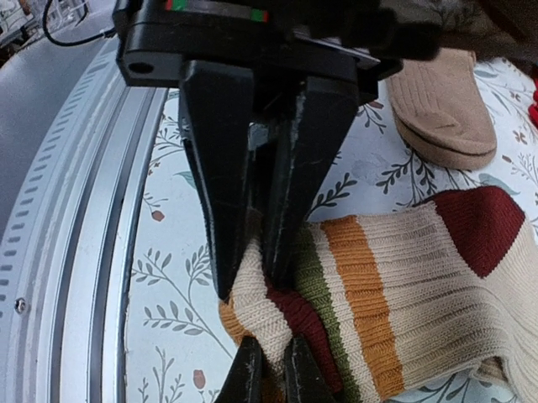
Compared with the socks at pixel (403, 269), the brown sock at pixel (450, 109) is, in distance from the camera, farther.
In the image, the sideways direction toward the brown sock at pixel (450, 109) for the gripper is right.
The way the socks at pixel (403, 269) must go, vertically in the frame, to land at the brown sock at pixel (450, 109) is up.
The socks at pixel (403, 269) is, relative to the gripper in this image, on the right.
